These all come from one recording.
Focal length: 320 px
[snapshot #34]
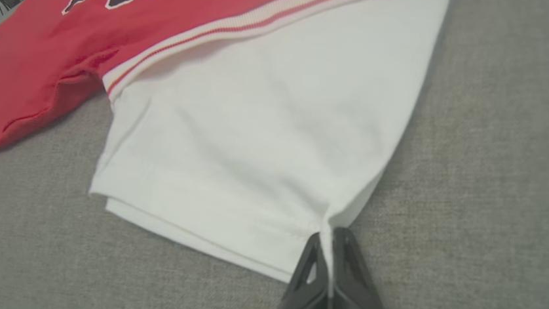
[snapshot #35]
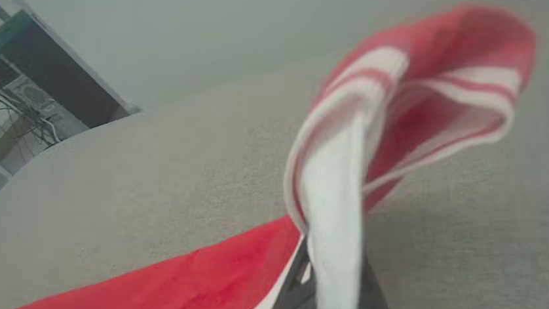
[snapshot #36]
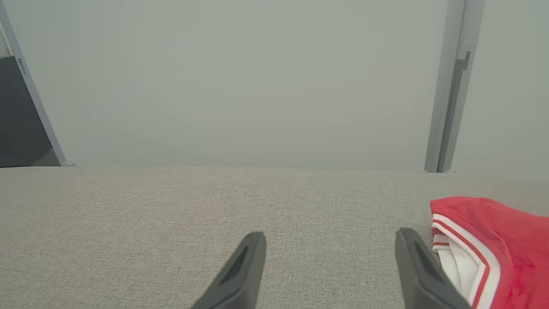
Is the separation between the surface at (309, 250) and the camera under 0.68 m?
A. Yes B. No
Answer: A.
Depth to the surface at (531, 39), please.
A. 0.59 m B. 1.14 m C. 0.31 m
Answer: A.
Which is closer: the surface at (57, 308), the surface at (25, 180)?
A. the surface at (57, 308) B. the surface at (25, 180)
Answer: A.
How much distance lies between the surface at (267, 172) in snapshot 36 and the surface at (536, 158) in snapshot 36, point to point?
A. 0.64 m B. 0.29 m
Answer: A.
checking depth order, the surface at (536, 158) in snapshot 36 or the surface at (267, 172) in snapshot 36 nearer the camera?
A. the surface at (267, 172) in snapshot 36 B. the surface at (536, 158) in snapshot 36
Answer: A.
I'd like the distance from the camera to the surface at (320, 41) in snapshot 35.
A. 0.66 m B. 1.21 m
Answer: A.
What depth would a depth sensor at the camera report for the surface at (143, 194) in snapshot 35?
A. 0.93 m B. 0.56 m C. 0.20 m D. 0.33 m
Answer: D.
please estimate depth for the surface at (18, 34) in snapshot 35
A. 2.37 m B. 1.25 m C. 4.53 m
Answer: B.
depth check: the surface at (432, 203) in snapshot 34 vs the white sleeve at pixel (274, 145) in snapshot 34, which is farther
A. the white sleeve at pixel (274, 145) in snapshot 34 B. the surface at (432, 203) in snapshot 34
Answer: A.
